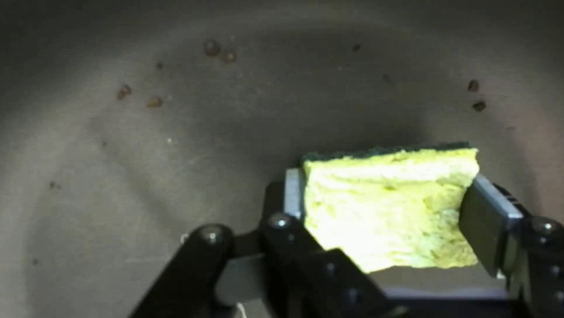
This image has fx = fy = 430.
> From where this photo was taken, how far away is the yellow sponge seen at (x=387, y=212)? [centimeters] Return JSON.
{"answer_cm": 15.5}
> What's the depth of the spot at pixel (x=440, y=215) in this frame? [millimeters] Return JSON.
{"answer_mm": 155}
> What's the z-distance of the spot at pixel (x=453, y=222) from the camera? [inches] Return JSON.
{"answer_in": 6.2}
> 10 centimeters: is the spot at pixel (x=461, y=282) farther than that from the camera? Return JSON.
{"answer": true}
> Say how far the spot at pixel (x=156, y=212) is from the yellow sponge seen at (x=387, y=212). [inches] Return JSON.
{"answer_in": 3.5}
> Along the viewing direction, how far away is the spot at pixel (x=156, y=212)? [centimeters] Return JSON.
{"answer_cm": 17.3}
